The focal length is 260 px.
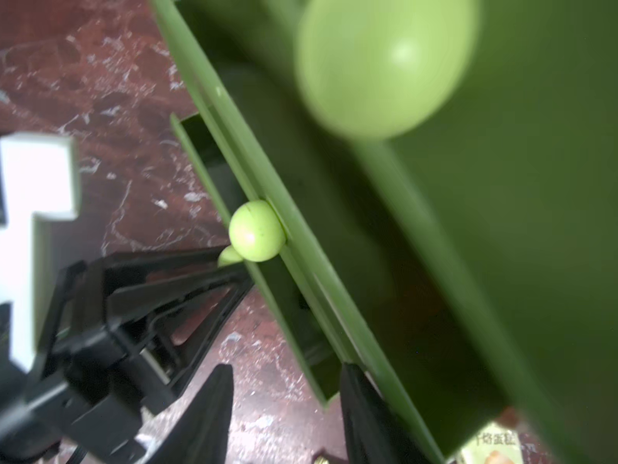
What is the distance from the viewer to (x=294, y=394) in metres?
0.209

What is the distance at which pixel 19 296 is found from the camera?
0.098 metres

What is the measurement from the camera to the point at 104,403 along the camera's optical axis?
10.2 centimetres

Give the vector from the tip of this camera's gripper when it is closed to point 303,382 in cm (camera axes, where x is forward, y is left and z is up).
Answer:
(11.6, -0.2, -6.3)

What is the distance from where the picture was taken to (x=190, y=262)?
0.559 ft

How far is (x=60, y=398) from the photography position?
0.298 feet

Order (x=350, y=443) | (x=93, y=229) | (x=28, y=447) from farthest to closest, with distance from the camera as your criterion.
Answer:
1. (x=93, y=229)
2. (x=28, y=447)
3. (x=350, y=443)

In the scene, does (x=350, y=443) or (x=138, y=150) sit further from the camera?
(x=138, y=150)

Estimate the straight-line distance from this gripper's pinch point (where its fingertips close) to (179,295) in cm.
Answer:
7.2

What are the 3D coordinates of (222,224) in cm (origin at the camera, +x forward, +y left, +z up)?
(22.1, 7.6, 0.6)

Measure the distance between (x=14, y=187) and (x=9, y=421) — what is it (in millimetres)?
94

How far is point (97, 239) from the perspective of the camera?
202 mm

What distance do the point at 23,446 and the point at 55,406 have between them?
0.045m

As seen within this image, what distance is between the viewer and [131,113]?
0.223 metres

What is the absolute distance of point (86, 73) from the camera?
0.222 meters

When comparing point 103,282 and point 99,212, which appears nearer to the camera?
point 103,282

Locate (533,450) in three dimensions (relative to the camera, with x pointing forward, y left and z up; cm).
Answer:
(23.2, -18.1, -16.5)

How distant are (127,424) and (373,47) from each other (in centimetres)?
15.5

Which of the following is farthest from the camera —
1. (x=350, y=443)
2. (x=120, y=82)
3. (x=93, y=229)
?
(x=120, y=82)

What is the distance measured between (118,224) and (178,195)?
5.4 centimetres

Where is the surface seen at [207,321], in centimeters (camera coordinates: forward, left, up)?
(15.4, 6.3, -5.1)

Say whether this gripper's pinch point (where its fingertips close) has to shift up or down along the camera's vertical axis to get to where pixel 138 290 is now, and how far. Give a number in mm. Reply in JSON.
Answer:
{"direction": "up", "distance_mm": 22}

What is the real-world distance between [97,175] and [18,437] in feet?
0.582

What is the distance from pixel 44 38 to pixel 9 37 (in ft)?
0.103

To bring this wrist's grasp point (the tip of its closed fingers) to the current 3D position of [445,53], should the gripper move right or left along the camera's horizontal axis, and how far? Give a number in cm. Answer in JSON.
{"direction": "right", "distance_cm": 2.6}

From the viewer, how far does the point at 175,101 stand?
23.2 centimetres

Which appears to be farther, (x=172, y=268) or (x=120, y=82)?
(x=120, y=82)
